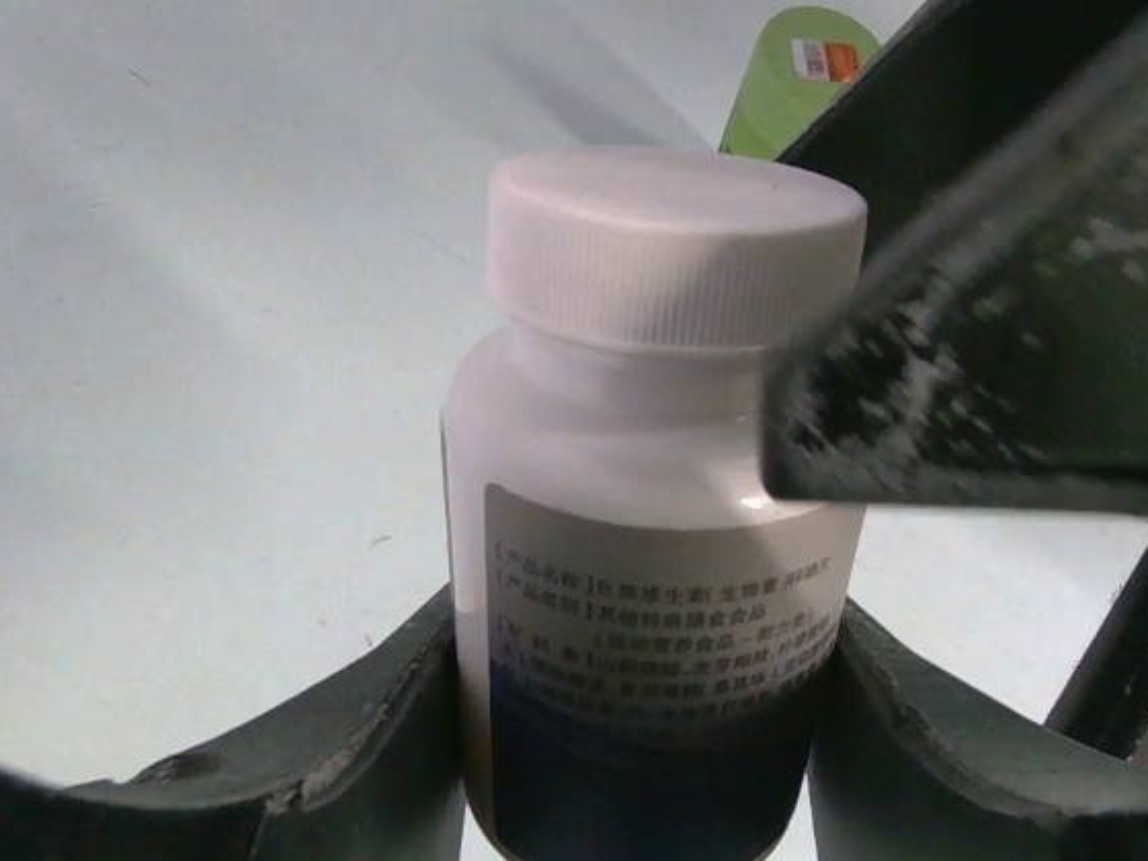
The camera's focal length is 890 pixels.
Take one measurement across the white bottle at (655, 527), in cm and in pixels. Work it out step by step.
Actual size ≈ 4.6 cm
Endpoints: (448, 525), (860, 530)
Size in pixels = sqrt((860 - 448)^2 + (530 - 525)^2) = 412 px
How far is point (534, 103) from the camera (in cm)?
40.8
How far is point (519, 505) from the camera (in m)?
0.089
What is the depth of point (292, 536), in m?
0.321
